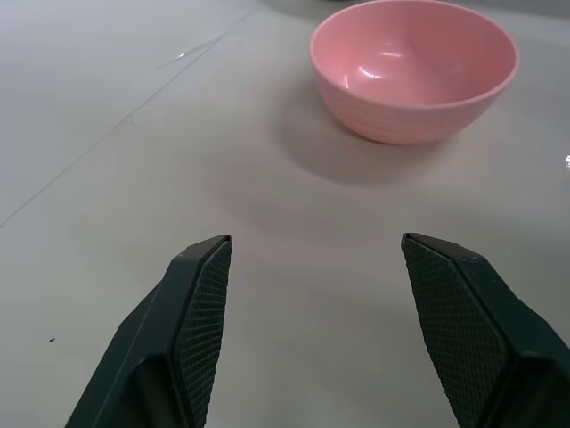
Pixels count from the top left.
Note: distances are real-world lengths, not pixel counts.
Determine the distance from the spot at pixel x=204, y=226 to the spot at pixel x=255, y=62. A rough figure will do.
Roughly 183 millimeters.

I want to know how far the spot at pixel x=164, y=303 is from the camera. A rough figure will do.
Roughly 66 millimeters.

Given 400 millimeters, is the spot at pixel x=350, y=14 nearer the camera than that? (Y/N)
Y.

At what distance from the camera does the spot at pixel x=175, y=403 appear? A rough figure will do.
Roughly 62 millimeters.

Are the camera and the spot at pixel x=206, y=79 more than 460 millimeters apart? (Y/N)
N.

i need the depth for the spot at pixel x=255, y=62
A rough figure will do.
Roughly 326 millimeters.

